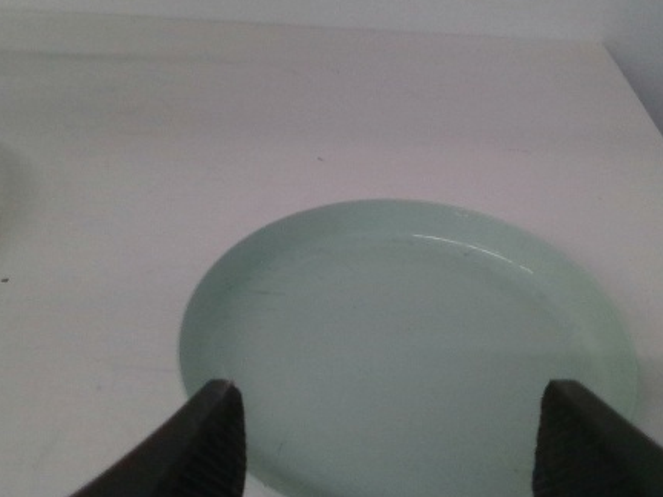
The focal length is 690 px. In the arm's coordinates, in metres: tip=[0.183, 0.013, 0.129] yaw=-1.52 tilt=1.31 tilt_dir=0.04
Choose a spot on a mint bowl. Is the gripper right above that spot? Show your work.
Mint bowl: at (405, 333)
Where the gripper would land: below the image
Error right in the image ≈ 0.019 m
Error up in the image ≈ 0.153 m
Image right, in the arm's axes = (cos(yaw), sin(yaw)) = (cos(-1.52), sin(-1.52)) = (0.051, -0.999)
Image up, in the arm's axes = (-sin(yaw), cos(yaw)) = (0.999, 0.051)
Move = error right * image right + error up * image up = 0.019 * (0.051, -0.999) + 0.153 * (0.999, 0.051) = (0.154, -0.011) m
Goal = tip + move = (0.183, 0.013) + (0.154, -0.011) = (0.337, 0.002) m
Distance to move = sqrt(0.154^2 + (-0.011)^2) = 0.154 m
Lined up (within 0.02 m)? 0.154 >= 0.02, so no
